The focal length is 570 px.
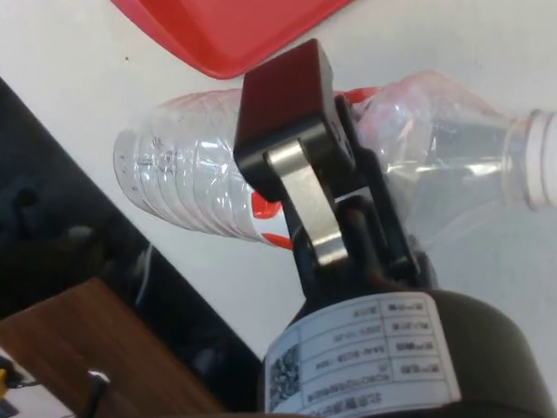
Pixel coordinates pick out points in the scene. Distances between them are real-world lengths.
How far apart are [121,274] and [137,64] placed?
415 mm

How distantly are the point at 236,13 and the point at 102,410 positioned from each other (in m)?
0.876

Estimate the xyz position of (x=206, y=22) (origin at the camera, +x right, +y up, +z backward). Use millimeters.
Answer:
(-58, 149, -461)

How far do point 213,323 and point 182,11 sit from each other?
41.6 centimetres

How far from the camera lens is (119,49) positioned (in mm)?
511

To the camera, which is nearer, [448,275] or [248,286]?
[448,275]

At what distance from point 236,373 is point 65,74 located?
48.0 centimetres

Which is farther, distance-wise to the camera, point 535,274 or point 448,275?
point 448,275

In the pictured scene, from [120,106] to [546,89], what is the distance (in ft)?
1.219

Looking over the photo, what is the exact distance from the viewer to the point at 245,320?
2.239 ft

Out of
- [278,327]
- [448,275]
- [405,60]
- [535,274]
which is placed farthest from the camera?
[278,327]

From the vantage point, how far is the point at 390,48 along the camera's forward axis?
42.1 centimetres

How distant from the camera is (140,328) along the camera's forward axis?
2.791ft

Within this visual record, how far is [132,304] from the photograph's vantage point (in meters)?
0.842

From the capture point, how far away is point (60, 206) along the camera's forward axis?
0.956 meters

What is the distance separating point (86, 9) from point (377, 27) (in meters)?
0.255

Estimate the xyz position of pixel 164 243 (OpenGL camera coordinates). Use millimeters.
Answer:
(-130, -40, -651)

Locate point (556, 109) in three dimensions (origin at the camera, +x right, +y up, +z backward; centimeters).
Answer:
(19.5, 6.9, -40.3)

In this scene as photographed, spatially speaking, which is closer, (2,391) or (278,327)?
(278,327)

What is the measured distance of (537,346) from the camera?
540 mm

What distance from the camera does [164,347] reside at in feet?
2.831

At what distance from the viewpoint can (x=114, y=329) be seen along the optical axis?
2.877 feet

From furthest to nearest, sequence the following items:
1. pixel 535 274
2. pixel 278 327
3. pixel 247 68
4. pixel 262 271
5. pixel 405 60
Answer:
pixel 278 327 > pixel 262 271 > pixel 535 274 > pixel 247 68 > pixel 405 60
